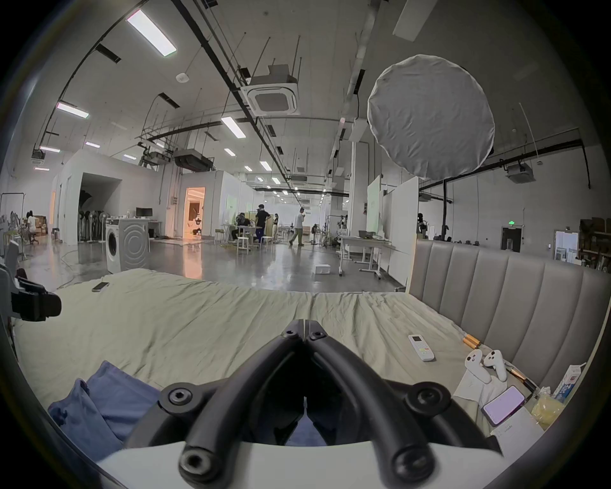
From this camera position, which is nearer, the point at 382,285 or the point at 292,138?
the point at 382,285

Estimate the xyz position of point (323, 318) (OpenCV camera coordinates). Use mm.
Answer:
(72, 303, 704)

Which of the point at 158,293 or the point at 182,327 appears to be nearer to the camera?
the point at 182,327

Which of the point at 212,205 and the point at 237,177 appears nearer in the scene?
the point at 212,205

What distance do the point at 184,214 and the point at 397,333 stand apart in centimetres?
817.4

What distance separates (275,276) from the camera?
3.024 metres

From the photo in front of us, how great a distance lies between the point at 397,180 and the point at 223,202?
697.1 centimetres

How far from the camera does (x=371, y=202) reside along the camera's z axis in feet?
13.946

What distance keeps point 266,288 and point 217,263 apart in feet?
5.932

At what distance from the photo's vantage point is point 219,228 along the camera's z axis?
6594 mm

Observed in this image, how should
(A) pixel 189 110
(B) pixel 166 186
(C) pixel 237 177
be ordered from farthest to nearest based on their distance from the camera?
1. (C) pixel 237 177
2. (B) pixel 166 186
3. (A) pixel 189 110

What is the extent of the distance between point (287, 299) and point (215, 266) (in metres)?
2.929

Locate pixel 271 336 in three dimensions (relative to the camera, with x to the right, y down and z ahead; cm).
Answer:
(-11.3, 30.3, 54.3)

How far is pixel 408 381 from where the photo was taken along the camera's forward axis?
32.8 cm

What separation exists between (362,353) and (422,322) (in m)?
0.367

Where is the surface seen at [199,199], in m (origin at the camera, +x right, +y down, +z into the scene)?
(-4.543, -1.941, 6.689)

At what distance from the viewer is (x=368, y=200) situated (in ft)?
14.717

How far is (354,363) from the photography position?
6.4 cm

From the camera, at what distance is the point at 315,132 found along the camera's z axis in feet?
20.240

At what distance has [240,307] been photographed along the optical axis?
728 millimetres

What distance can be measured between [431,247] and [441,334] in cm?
48.2

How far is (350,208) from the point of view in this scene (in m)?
5.970

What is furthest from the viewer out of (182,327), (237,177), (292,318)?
(237,177)
